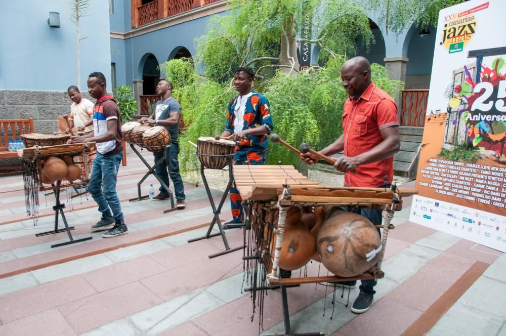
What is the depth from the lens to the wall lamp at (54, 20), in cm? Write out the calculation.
Edge pixels: (54, 11), (54, 27)
Real size parallel to the image plane ~ 38.4 cm
Apparent size = 27 - 11 = 16 px
Focal length ~ 380 px
Distance = focal length * real size / apparent size = 380 * 38.4 / 16 = 912.0 cm
